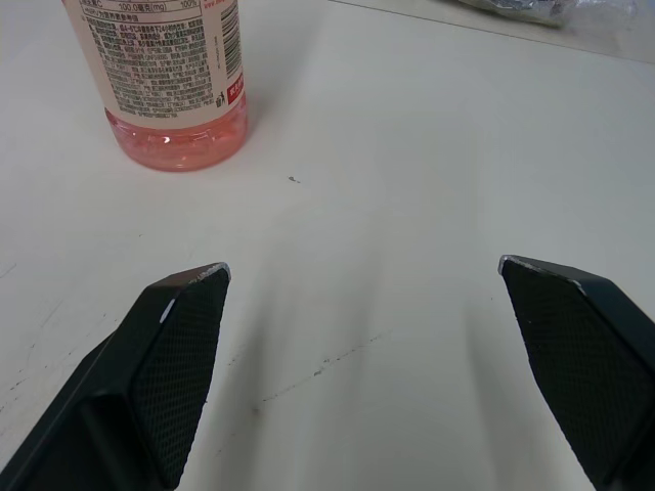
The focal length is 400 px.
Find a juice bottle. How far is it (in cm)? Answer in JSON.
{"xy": [162, 56], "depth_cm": 13.6}
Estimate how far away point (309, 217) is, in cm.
17.1
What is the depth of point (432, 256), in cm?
16.4
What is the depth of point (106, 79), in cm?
14.9
